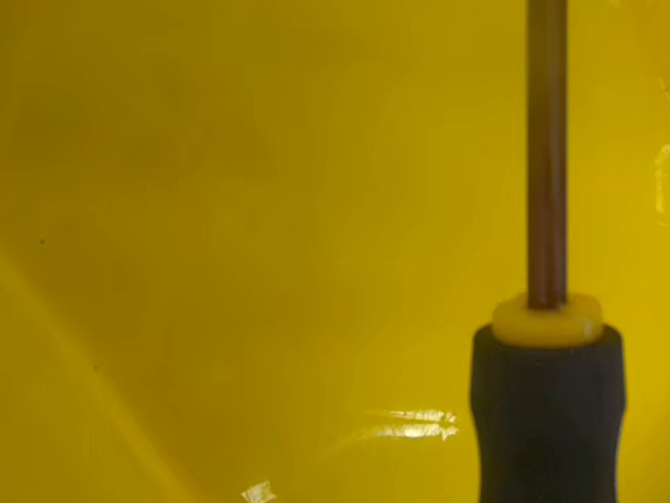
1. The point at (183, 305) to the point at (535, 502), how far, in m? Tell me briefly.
The straight-line distance between the point at (183, 305) and the point at (535, 502) is 0.114 m.
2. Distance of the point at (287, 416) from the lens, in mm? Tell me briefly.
Along the camera's viewing axis, the point at (287, 416) is 182 mm out.
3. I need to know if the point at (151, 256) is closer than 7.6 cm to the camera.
No
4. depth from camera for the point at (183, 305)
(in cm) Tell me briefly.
Relative to the camera, the point at (183, 305) sits at a depth of 17.5 cm.
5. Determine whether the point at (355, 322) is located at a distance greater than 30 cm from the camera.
No
